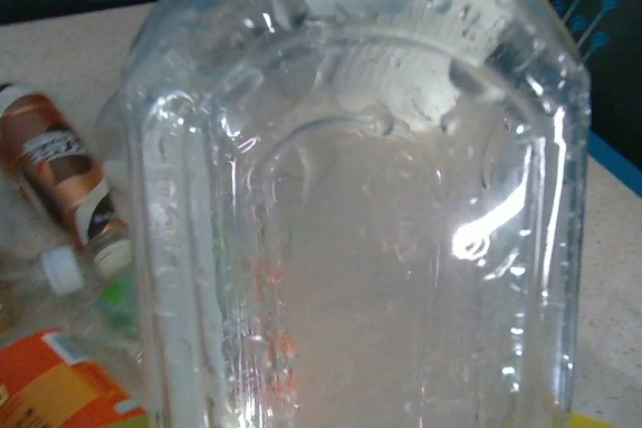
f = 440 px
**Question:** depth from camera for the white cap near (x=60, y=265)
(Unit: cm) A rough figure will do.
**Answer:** about 27 cm

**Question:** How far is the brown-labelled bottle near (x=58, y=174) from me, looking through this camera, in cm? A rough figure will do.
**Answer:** about 30 cm

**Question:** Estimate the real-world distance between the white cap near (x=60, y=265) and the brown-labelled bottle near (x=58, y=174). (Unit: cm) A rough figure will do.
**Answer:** about 7 cm

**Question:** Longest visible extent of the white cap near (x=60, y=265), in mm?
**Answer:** about 30 mm

